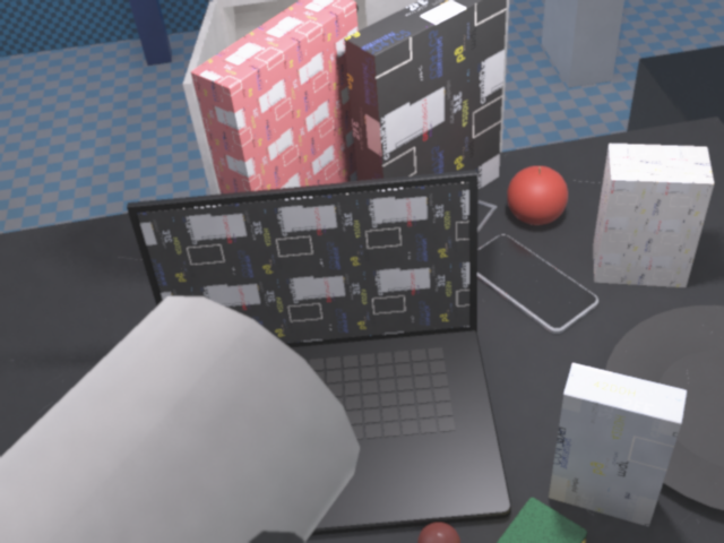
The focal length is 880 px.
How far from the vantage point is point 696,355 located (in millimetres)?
956

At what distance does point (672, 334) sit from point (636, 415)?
28.2 cm

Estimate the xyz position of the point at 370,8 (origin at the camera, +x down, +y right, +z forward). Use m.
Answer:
(-0.512, 0.017, 1.705)

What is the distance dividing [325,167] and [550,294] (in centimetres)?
30.7

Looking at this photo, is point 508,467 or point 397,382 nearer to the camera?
point 508,467

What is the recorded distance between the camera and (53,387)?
99.6cm

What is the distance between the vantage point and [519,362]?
3.190ft

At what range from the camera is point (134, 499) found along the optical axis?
0.207 metres

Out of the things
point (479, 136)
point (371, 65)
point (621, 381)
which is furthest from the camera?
point (479, 136)

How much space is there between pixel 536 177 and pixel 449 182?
0.259 m

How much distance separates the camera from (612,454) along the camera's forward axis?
767 millimetres

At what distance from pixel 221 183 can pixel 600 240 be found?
0.440 meters

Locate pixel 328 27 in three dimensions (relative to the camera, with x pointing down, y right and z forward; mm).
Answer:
(-264, -36, 950)

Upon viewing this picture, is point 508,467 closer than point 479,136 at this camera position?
Yes

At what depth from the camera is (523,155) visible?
4.035 ft

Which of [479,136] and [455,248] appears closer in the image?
[455,248]

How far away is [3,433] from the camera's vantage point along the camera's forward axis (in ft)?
3.135

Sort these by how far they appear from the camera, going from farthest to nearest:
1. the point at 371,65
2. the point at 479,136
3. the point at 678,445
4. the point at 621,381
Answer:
1. the point at 479,136
2. the point at 371,65
3. the point at 678,445
4. the point at 621,381

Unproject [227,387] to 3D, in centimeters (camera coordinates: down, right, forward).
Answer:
(3.0, -3.5, 22.8)

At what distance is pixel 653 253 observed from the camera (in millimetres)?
1002

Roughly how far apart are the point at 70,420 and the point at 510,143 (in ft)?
8.111

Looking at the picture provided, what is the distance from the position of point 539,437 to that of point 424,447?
0.120m

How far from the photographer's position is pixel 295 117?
968 millimetres
